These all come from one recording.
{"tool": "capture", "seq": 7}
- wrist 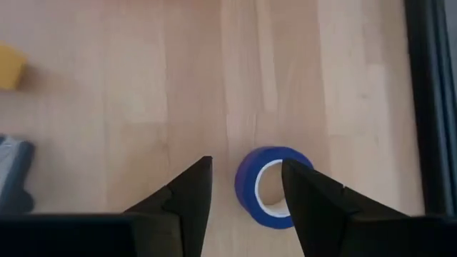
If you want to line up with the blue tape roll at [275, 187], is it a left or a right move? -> Right.
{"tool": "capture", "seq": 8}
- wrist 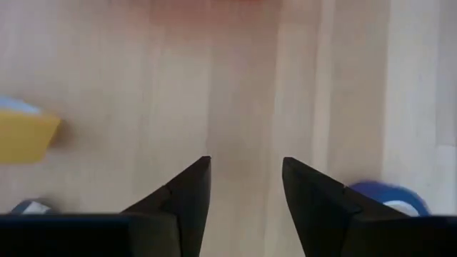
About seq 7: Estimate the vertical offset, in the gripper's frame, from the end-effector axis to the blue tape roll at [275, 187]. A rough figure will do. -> 2 in down.
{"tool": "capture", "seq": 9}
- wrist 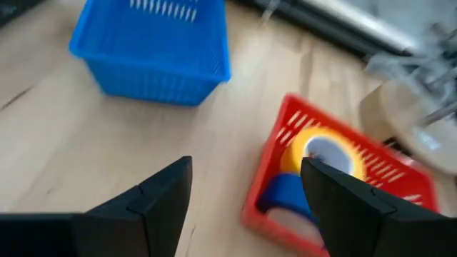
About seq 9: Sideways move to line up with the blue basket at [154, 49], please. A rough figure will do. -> 3 in left.
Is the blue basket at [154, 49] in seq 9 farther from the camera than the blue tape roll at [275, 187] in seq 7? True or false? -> True.
